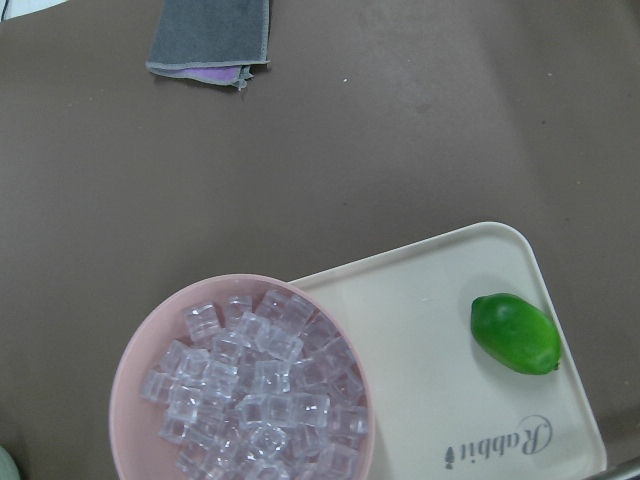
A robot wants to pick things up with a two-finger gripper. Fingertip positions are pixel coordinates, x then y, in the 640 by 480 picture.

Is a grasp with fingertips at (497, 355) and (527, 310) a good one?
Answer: No

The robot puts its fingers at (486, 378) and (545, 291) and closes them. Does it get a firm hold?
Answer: Yes

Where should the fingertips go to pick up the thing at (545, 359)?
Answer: [[485, 369], [539, 297]]

